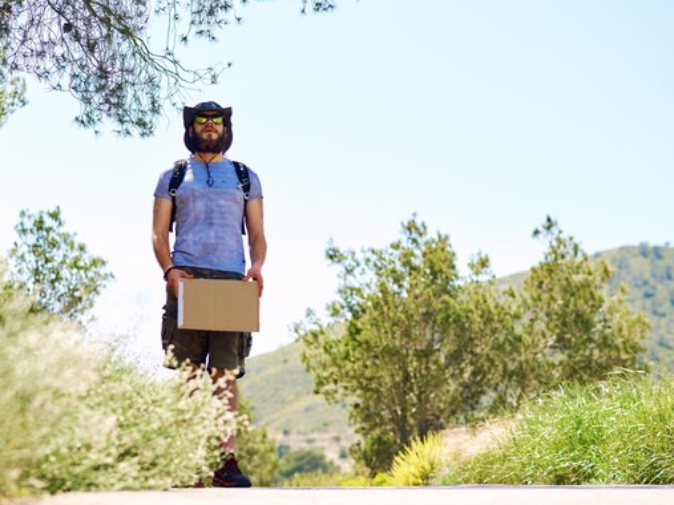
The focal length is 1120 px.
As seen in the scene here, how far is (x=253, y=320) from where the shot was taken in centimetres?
644

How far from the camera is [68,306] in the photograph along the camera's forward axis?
18111mm

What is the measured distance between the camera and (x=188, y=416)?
5008mm

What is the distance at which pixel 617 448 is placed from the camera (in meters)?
8.66

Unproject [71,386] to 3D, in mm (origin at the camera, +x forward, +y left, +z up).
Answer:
(4187, 996, -501)

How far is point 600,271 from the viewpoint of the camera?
26542 millimetres

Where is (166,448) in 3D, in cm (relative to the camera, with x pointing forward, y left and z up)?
(486, 74, -85)

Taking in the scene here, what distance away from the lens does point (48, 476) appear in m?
4.19

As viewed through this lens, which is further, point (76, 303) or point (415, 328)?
point (415, 328)

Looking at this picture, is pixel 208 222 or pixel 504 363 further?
pixel 504 363

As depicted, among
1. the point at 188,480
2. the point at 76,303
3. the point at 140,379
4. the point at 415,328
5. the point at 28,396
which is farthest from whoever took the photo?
the point at 415,328

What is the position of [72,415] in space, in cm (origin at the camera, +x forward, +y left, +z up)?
(442, 105, -64)

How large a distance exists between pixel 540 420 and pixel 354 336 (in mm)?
13569

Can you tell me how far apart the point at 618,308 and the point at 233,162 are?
20806mm

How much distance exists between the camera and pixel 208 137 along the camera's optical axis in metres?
6.88

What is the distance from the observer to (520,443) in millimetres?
10149

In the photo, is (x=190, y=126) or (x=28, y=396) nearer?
(x=28, y=396)

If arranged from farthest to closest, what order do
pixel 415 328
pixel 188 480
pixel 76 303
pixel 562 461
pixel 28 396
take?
1. pixel 415 328
2. pixel 76 303
3. pixel 562 461
4. pixel 188 480
5. pixel 28 396

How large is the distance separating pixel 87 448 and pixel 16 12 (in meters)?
8.14

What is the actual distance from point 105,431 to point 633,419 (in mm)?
5457

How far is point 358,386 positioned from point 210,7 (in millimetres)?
13163

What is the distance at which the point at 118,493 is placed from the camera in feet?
13.7

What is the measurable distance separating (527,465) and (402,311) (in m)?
14.2
